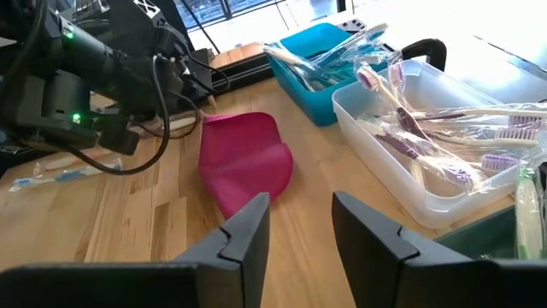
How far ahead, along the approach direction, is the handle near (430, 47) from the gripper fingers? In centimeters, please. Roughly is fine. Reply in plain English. The along-axis distance from the fingertips to the handle near (430, 47) works out to 36 centimeters.
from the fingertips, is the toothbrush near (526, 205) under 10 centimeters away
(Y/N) N
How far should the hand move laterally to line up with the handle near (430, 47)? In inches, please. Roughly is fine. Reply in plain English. I need to move sideways to line up with the handle near (430, 47), and the move is 9 inches right.
